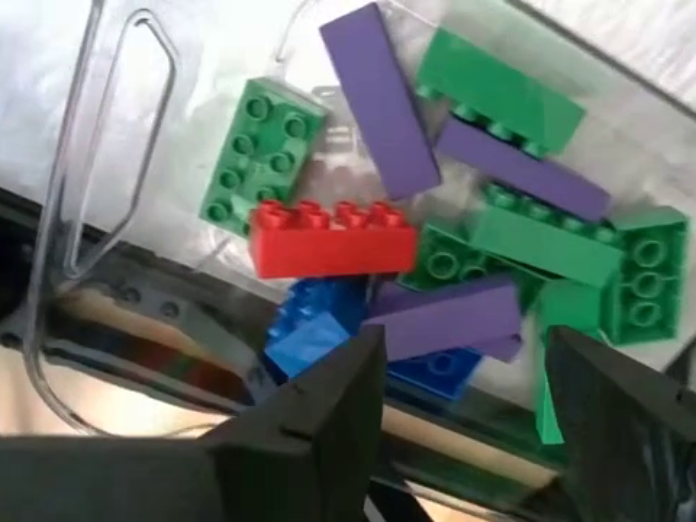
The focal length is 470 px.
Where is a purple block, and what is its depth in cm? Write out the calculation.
Position in the image: (447, 315)
Opposite edges: (366, 319), (521, 317)
Size in the image = √((521 - 366)² + (319 - 317)²) = 155 px
Actual size ≈ 6.7 cm
Depth = focal length · actual size / size in the image = 470 · 6.7 / 155 = 20.3 cm
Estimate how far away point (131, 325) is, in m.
0.252
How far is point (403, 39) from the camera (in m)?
0.196
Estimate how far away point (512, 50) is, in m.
0.198
